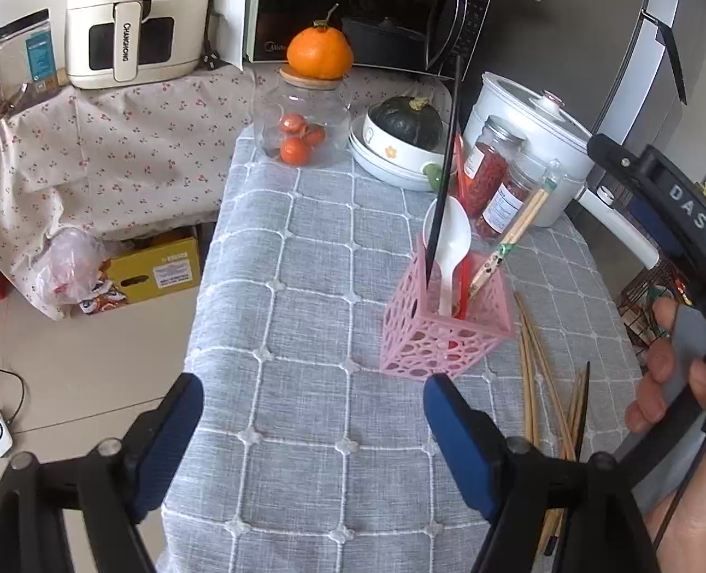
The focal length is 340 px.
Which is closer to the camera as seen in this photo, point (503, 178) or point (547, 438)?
point (547, 438)

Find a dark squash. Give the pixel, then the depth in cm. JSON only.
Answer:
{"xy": [409, 122], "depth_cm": 40.5}

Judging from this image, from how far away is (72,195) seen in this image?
14.60 inches

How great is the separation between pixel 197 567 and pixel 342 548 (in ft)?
0.330

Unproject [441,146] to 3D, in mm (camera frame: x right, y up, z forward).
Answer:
(131, 199, 442)

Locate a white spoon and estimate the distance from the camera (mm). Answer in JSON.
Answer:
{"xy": [453, 237], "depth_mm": 240}

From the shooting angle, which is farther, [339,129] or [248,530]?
[339,129]

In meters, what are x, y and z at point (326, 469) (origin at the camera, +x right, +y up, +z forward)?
(-0.016, -0.133, 0.218)

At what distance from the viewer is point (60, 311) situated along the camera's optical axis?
470mm

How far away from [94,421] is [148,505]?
22.06 inches

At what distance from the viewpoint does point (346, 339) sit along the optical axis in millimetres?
292

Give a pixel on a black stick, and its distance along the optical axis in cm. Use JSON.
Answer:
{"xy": [446, 166], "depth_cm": 20.5}

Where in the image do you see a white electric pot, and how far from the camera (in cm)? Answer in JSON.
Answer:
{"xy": [529, 128], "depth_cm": 37.1}

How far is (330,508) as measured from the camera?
0.654 feet

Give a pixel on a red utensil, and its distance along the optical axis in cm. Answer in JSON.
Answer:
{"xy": [464, 286], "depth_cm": 25.7}

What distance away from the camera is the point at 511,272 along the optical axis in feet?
1.347

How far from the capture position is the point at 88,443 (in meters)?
0.390

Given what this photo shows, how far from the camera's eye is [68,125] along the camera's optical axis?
0.312 m

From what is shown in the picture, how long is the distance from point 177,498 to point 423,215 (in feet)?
1.342

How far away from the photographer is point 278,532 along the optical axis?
0.178 metres

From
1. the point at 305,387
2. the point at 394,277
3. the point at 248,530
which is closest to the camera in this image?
the point at 248,530

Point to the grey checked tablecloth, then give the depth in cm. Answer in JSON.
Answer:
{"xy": [305, 275], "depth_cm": 32.1}

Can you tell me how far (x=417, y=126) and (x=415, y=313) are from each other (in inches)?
11.55
